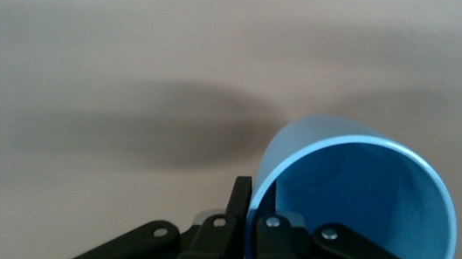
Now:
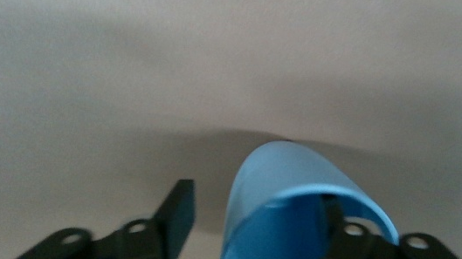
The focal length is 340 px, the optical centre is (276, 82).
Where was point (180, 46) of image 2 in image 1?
[383, 117]
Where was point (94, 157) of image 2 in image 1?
hidden
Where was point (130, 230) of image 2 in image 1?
on the gripper
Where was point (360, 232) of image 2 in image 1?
on the gripper
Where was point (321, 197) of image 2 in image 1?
on the gripper
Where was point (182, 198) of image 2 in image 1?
on the gripper
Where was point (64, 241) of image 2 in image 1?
on the gripper
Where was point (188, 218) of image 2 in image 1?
on the gripper
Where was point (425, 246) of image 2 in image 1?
on the gripper
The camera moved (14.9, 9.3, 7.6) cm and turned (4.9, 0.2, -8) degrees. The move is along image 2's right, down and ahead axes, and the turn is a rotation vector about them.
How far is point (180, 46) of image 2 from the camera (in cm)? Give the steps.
In image 1: (383, 117)
Lens distortion: small
Without the rotation = (383, 117) rotated by (-4.9, -0.2, 8) degrees = (375, 161)
Parallax in x = 375 - 180 = 195 px
Pixels from centre = 375 - 276 = 99 px
Depth = (focal length * move right - pixels from centre * move ahead) / parallax = (340 * 14.9 - 99 * 7.6) / 195 = (5066 - 752.4) / 195 = 4313.6 / 195 = 22.1 cm
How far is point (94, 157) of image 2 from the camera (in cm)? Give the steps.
In image 1: hidden, so can't triangulate
Estimated depth ≈ 22.8 cm
